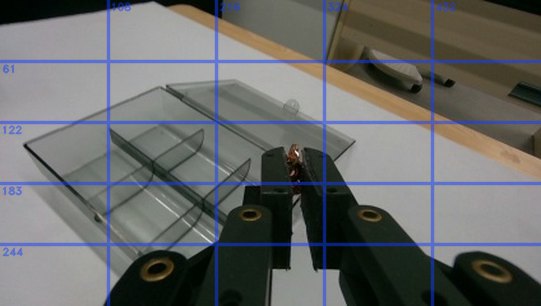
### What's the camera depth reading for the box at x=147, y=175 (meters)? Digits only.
0.233

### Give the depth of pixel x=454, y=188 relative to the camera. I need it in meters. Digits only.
0.295

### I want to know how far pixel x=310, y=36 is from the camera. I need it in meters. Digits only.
1.400

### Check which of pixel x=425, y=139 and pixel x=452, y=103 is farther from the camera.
pixel x=452, y=103

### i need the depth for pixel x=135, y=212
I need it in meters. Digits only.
0.219

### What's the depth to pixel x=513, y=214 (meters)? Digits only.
0.279

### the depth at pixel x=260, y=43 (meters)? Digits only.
0.519

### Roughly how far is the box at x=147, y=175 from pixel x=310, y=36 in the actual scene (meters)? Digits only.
1.351

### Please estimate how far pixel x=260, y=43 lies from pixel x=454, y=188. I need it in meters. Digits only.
0.394

